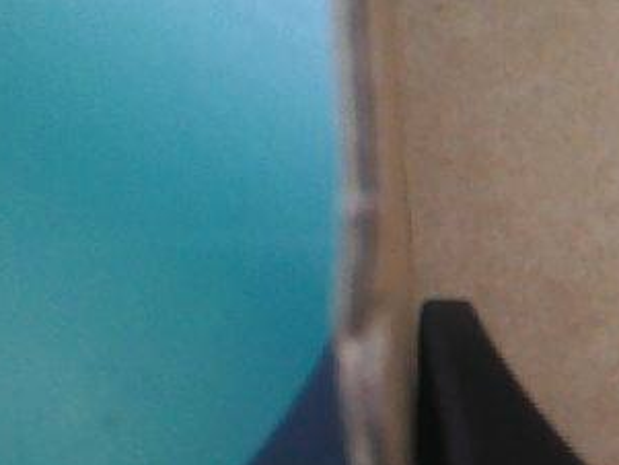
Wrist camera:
Prompt: Estimate how far from the lens the point at x=282, y=295 is. In cm, please. Tell me briefly.
Response: Seen from the camera, the point at x=282, y=295 lies at a depth of 31 cm.

Prompt: Can you tell how far the point at x=112, y=340 is from the camera? In cm, please. Tell me briefly.
Response: Along the camera's viewing axis, the point at x=112, y=340 is 33 cm out.

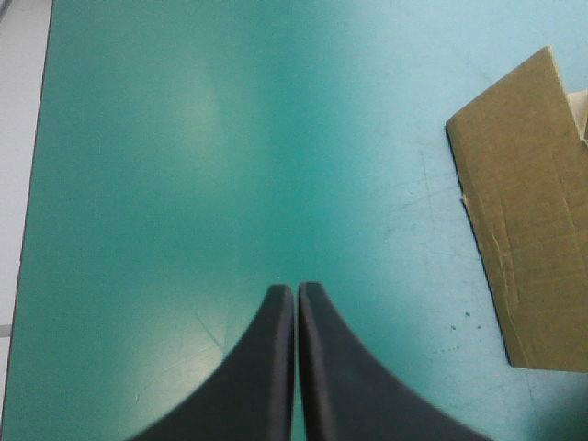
Prompt: Estimate how far from the lens the point at x=53, y=81 is. In cm, please. Tell me briefly.
Response: Seen from the camera, the point at x=53, y=81 lies at a depth of 45 cm.

Prompt: Can you tell how far the point at x=460, y=163 is from the camera? In cm, please. Tell me briefly.
Response: Along the camera's viewing axis, the point at x=460, y=163 is 35 cm out.

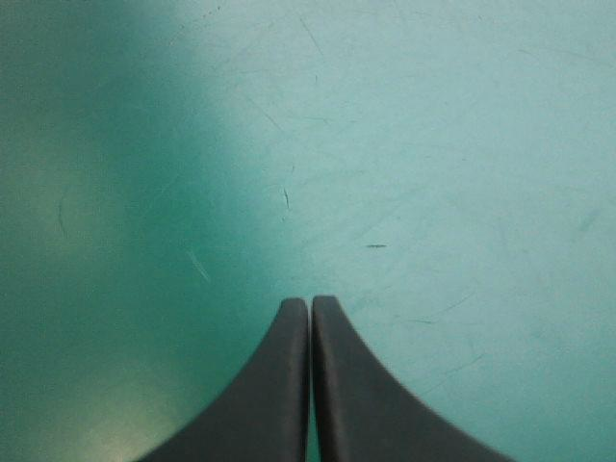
Prompt: Estimate how far from the lens the point at x=70, y=122 is. In cm, please. Tell me briefly.
Response: Seen from the camera, the point at x=70, y=122 lies at a depth of 26 cm.

Prompt: Can you tell how far the point at x=477, y=43 is from the camera? In cm, please. Tell me briefly.
Response: Along the camera's viewing axis, the point at x=477, y=43 is 26 cm out.

